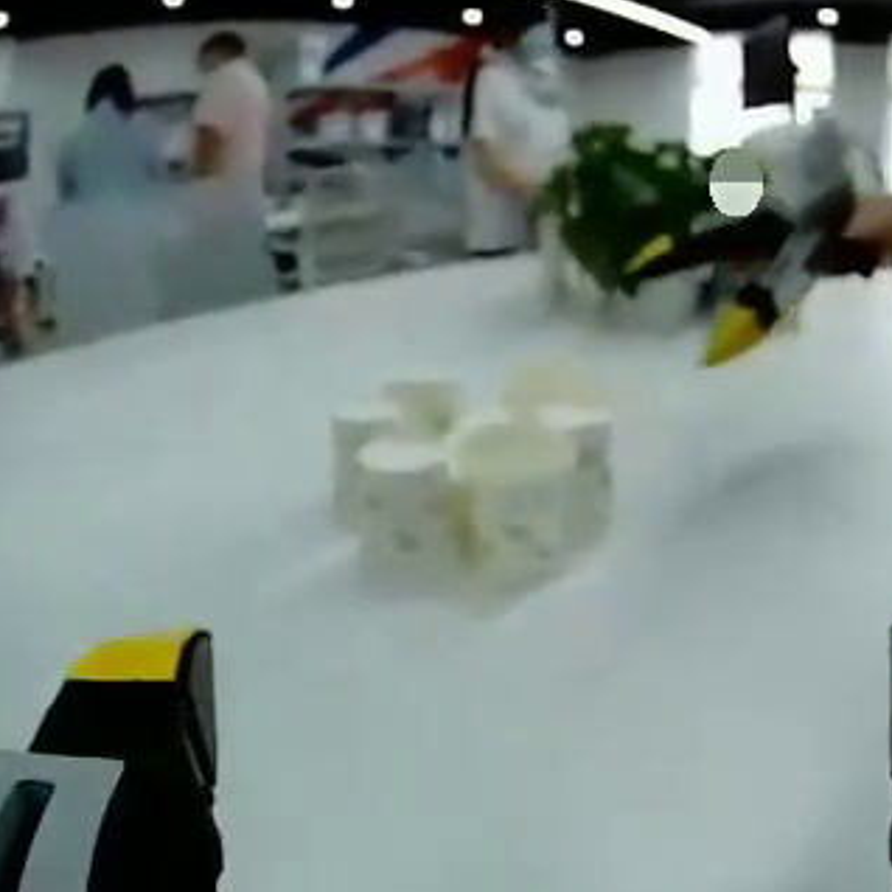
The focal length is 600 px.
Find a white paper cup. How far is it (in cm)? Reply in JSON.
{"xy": [517, 467], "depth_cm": 35.0}
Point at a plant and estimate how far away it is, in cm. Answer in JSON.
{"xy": [624, 192], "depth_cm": 78.9}
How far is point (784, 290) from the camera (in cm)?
37.6
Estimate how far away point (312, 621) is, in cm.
32.3
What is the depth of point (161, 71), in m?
3.64
